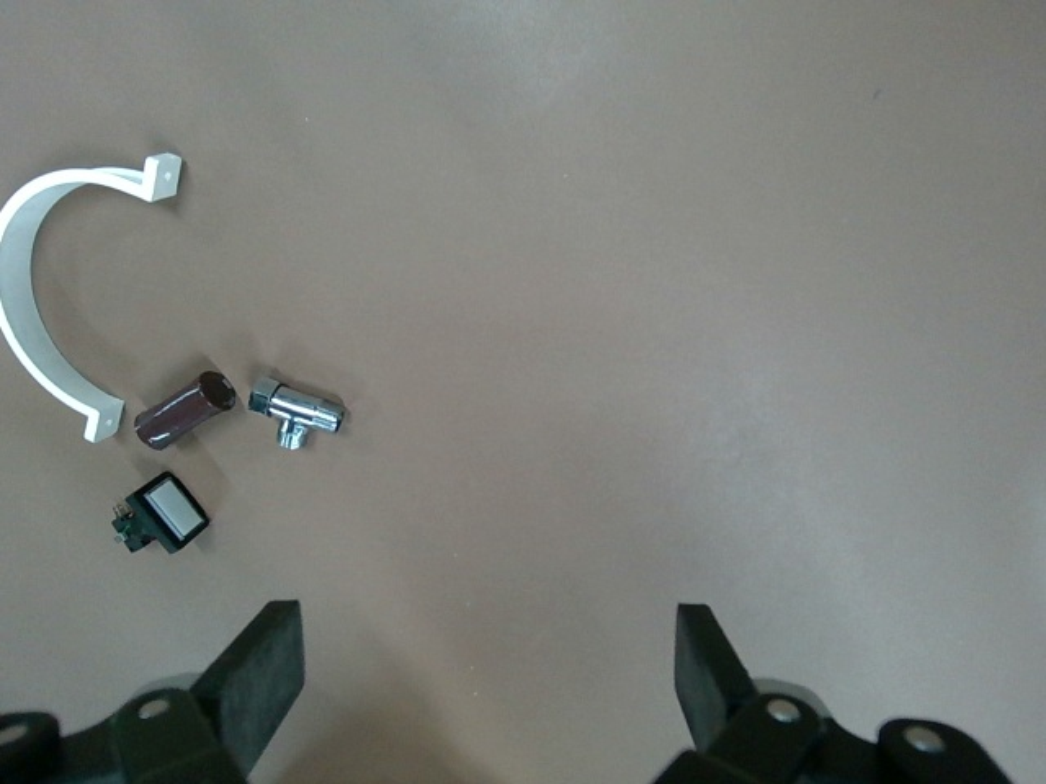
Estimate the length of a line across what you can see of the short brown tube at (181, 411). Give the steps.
Actual size ≈ 6.8 cm
Edge pixels: (139, 437), (230, 382)
Apparent size = sqrt((230 - 139)^2 + (437 - 382)^2) = 106 px
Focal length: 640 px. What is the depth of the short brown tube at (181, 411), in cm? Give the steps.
Distance from the camera = focal length * actual size / apparent size = 640 * 6.8 / 106 = 41.1 cm
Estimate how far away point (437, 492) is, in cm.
44.1
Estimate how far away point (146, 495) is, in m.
0.43
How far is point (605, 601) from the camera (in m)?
0.46
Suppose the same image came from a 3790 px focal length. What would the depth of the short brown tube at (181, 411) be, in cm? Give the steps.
Distance from the camera = focal length * actual size / apparent size = 3790 * 6.8 / 106 = 243.1 cm
